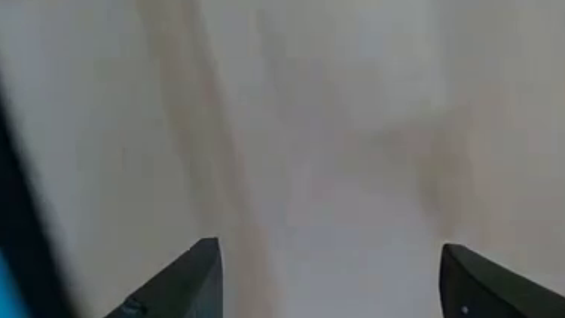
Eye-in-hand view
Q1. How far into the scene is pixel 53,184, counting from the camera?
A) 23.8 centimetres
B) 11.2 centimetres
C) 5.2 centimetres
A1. A)

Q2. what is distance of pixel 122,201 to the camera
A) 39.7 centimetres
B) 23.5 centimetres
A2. B)

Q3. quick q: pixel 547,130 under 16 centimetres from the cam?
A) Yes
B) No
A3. B)

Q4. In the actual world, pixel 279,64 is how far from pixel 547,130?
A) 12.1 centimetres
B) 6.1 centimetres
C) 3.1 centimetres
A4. A)

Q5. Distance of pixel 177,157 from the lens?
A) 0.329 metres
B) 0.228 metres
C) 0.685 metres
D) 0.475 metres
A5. B)

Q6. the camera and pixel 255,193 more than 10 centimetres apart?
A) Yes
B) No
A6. A)

